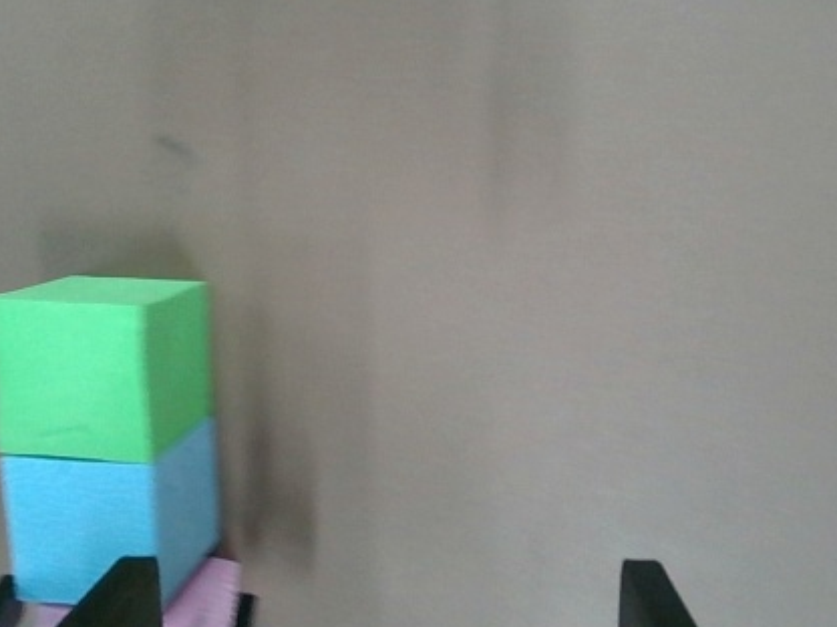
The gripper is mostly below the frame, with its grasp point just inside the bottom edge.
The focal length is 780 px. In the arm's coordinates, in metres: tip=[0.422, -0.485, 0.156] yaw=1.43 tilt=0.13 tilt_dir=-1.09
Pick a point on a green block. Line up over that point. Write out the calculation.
Green block: pixel (99, 360)
Spot straight below the gripper: (455, 393)
Error right in the picture ~ -0.123 m
Error up in the picture ~ 0.027 m
Picture right, in the arm's axes = (cos(yaw), sin(yaw)) = (cos(1.43), sin(1.43)) = (0.140, 0.990)
Picture up, in the arm's axes = (-sin(yaw), cos(yaw)) = (-0.990, 0.140)
Move = error right * picture right + error up * picture up = -0.123 * (0.140, 0.990) + 0.027 * (-0.990, 0.140) = (-0.044, -0.118) m
Target = tip + move = (0.422, -0.485) + (-0.044, -0.118) = (0.378, -0.603) m
Length of the move = sqrt((-0.044)**2 + (-0.118)**2) = 0.126 m
Lined up already (within 0.02 m)? 0.126 >= 0.02, so no
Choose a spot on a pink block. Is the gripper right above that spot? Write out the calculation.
Pink block: pixel (202, 611)
Spot straight below the gripper: (455, 393)
Error right in the picture ~ -0.103 m
Error up in the picture ~ -0.084 m
Picture right, in the arm's axes = (cos(yaw), sin(yaw)) = (cos(1.43), sin(1.43)) = (0.140, 0.990)
Picture up, in the arm's axes = (-sin(yaw), cos(yaw)) = (-0.990, 0.140)
Move = error right * picture right + error up * picture up = -0.103 * (0.140, 0.990) + (-0.084) * (-0.990, 0.140) = (0.069, -0.114) m
Target = tip + move = (0.422, -0.485) + (0.069, -0.114) = (0.491, -0.599) m
Length of the move = sqrt(0.069**2 + (-0.114)**2) = 0.133 m
Lined up (within 0.02 m)? 0.133 >= 0.02, so no
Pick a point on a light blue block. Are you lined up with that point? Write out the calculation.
Light blue block: pixel (81, 513)
Spot straight below the gripper: (455, 393)
Error right in the picture ~ -0.137 m
Error up in the picture ~ -0.032 m
Picture right, in the arm's axes = (cos(yaw), sin(yaw)) = (cos(1.43), sin(1.43)) = (0.140, 0.990)
Picture up, in the arm's axes = (-sin(yaw), cos(yaw)) = (-0.990, 0.140)
Move = error right * picture right + error up * picture up = -0.137 * (0.140, 0.990) + (-0.032) * (-0.990, 0.140) = (0.012, -0.140) m
Target = tip + move = (0.422, -0.485) + (0.012, -0.140) = (0.434, -0.625) m
Length of the move = sqrt(0.012**2 + (-0.140)**2) = 0.141 m
Lined up (within 0.02 m)? 0.141 >= 0.02, so no
